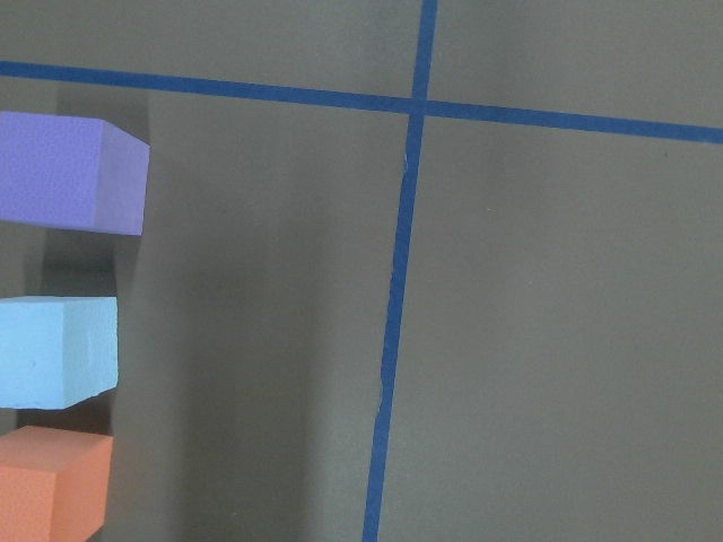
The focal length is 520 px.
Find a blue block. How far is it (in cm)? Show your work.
Pixel: (59, 341)
Edges: (58, 297), (58, 408)
Apparent span = 408 - 297 = 111 px
Actual span ~ 6.2 cm
Distance from the camera = focal length * actual span / apparent span = 520 * 6.2 / 111 = 29.0 cm
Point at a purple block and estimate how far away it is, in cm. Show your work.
Pixel: (73, 172)
Edges: (66, 228), (76, 117)
Apparent span = sqrt((76 - 66)**2 + (228 - 117)**2) = 111 px
Actual span ~ 6.2 cm
Distance from the camera = focal length * actual span / apparent span = 520 * 6.2 / 111 = 29.0 cm
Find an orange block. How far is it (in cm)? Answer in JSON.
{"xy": [53, 469], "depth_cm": 29.4}
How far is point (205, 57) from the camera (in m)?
0.348
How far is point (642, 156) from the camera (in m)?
0.341
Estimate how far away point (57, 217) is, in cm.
28.9
